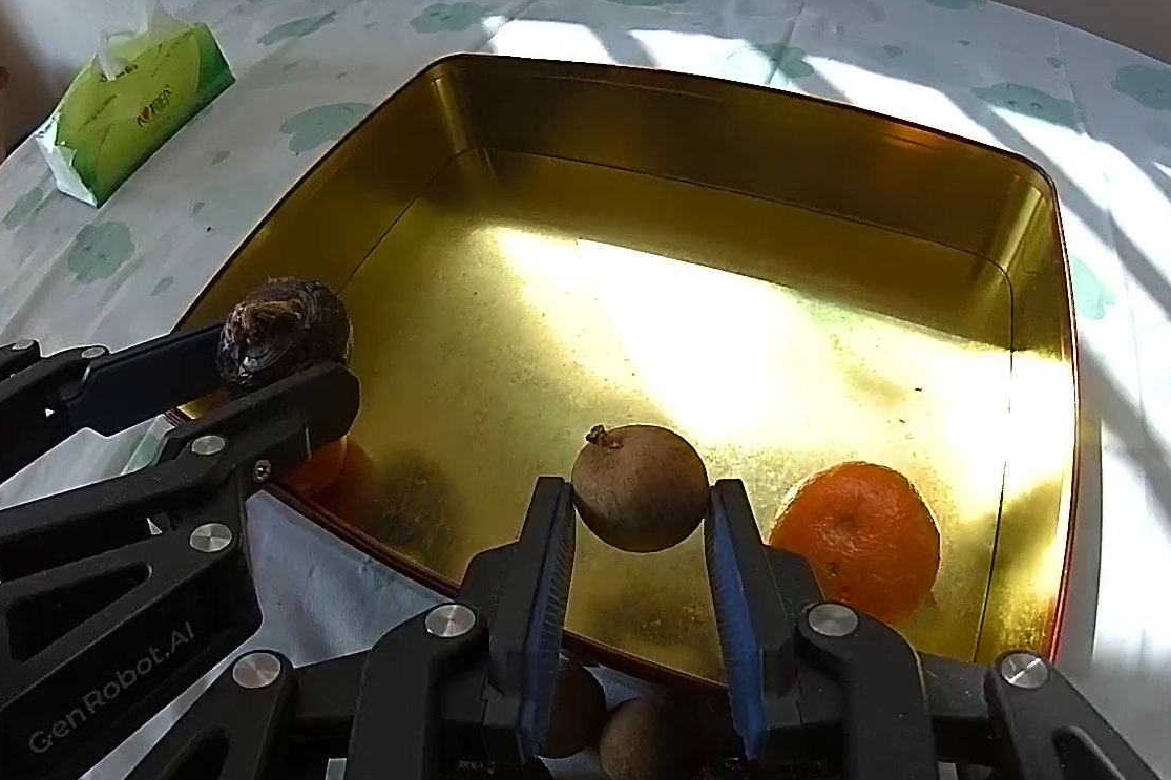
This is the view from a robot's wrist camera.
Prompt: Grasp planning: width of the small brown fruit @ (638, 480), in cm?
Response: Something like 2.4 centimetres.

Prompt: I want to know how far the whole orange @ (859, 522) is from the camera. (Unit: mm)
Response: Estimated at 128 millimetres.

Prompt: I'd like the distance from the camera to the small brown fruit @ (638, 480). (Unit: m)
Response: I'd estimate 0.109 metres.

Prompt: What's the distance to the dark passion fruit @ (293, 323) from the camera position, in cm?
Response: 13.7 centimetres.

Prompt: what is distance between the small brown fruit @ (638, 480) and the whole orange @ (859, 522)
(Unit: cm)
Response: Best guess: 5.3 centimetres.

